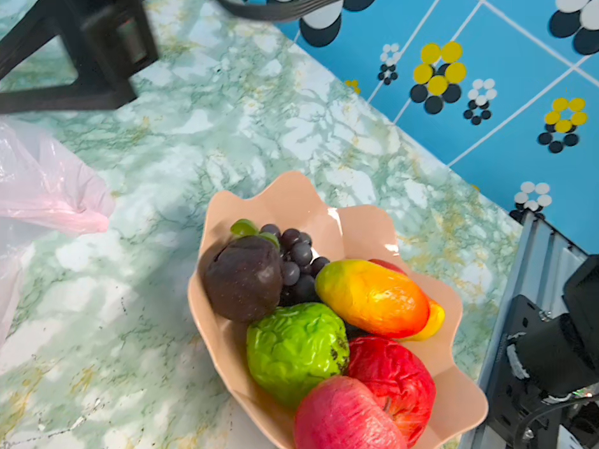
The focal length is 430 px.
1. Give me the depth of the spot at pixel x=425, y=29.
72.9 centimeters.
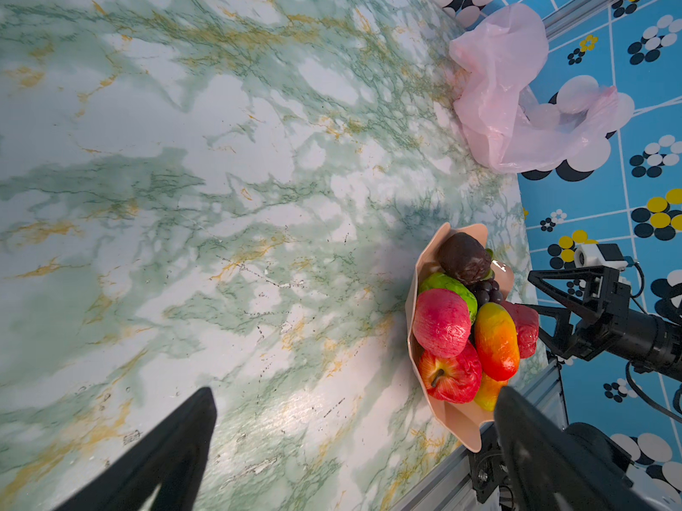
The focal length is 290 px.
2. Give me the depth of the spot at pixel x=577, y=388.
65.5 centimeters.
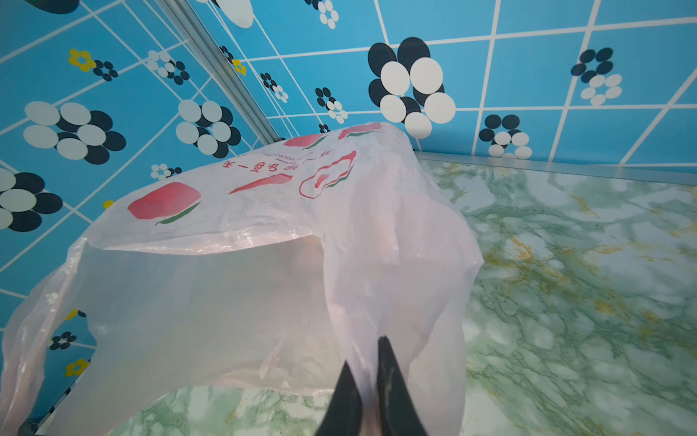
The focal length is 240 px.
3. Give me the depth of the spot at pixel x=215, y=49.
56.6 centimeters.
